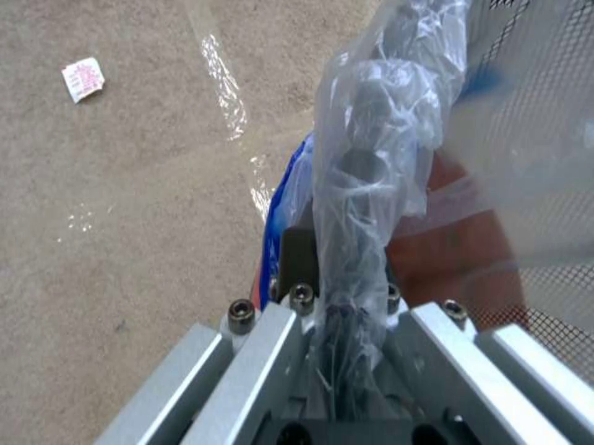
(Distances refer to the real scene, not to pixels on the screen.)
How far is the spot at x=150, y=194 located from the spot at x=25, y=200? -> approx. 145 mm
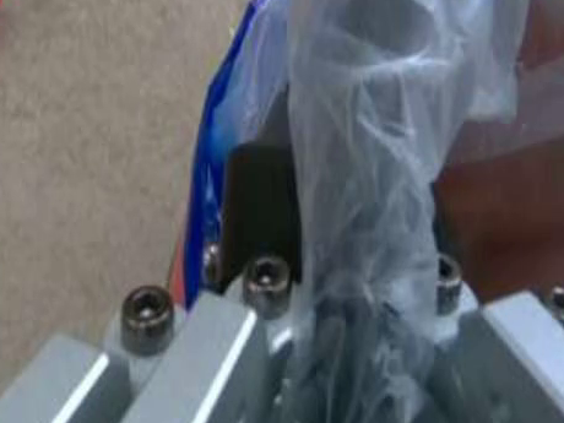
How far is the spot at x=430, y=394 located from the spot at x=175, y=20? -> approx. 391 mm
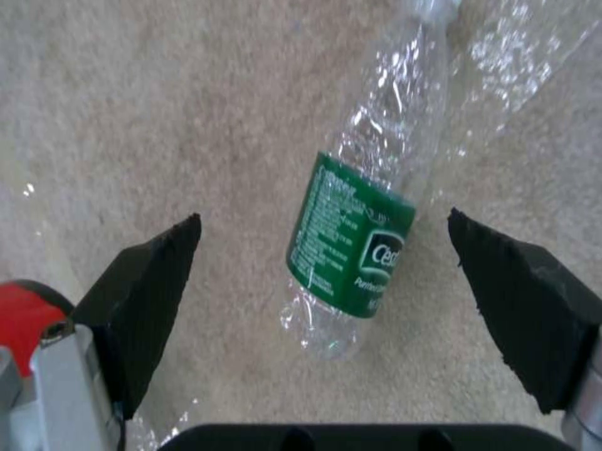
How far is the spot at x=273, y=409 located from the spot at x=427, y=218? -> approx. 172 mm
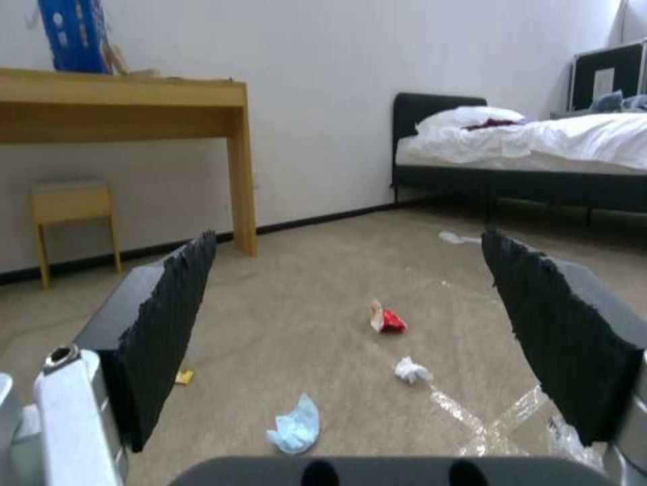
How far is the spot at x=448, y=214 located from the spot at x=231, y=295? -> approx. 2023 mm
